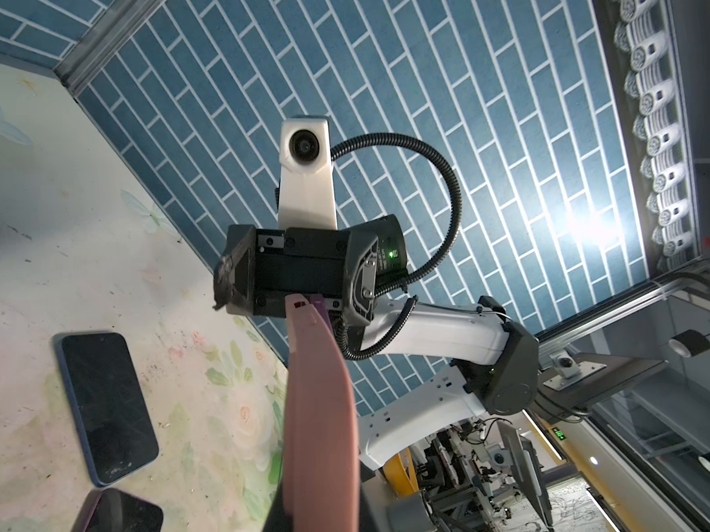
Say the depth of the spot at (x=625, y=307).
approx. 30.5 in
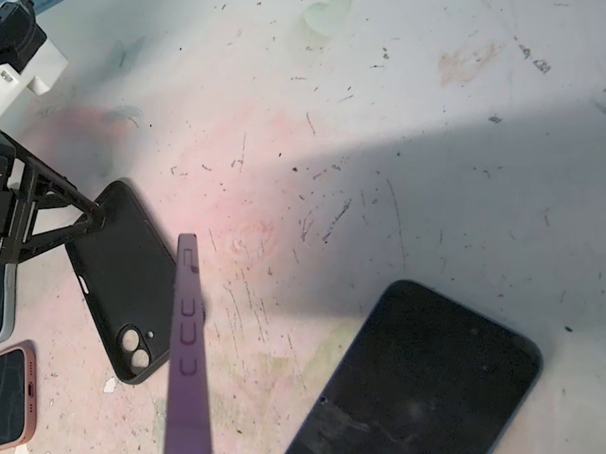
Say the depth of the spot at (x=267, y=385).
approx. 10.4 in
